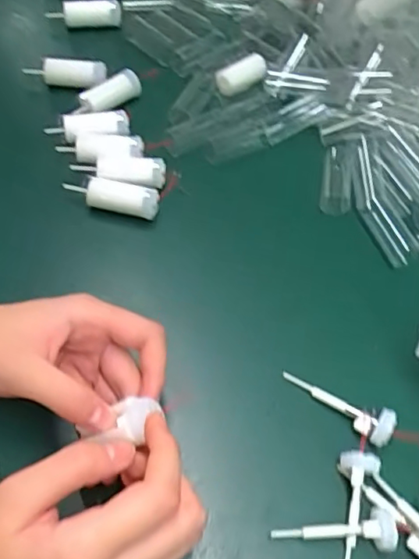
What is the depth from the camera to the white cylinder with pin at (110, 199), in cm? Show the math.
Opposite edges: (62, 185), (159, 207)
Real size across the view ≈ 7.0 cm
Size in the image = √((159 - 62)² + (207 - 185)²) = 99 px
Focal length ≈ 560 px
Distance = focal length · real size / size in the image = 560 · 7.0 / 99 = 39.6 cm
